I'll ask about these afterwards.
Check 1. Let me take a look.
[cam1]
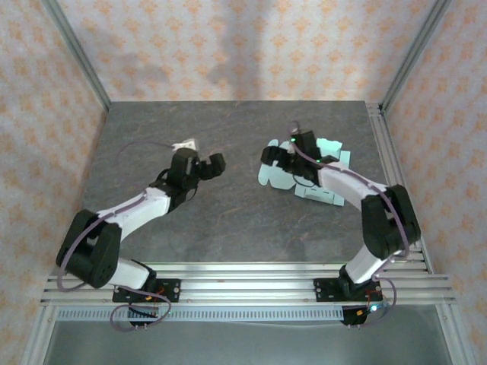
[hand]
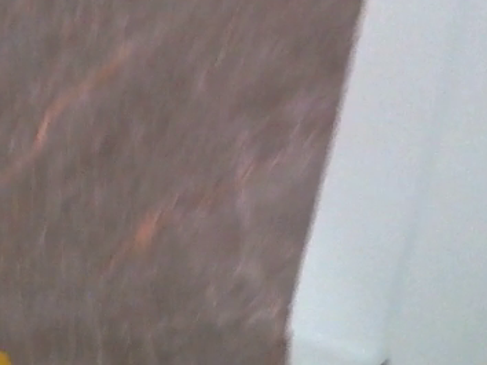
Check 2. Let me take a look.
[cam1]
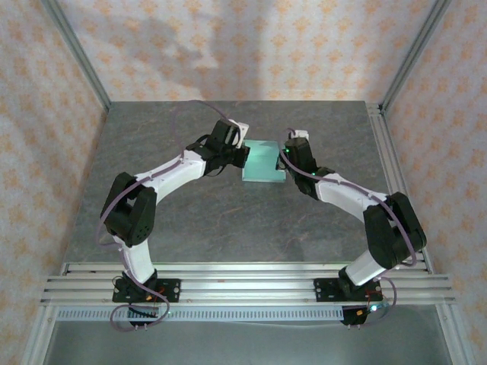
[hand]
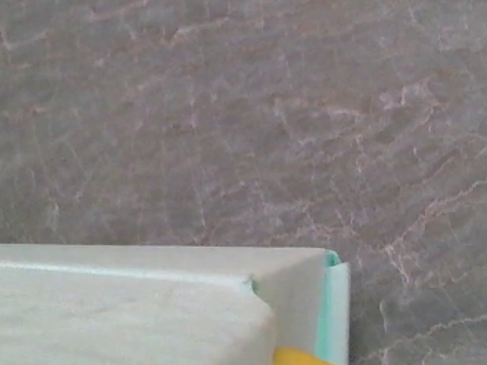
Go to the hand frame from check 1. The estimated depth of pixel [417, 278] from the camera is 19.2cm.
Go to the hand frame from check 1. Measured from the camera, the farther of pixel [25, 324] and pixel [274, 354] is pixel [25, 324].
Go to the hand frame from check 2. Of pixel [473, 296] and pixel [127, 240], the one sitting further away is pixel [127, 240].
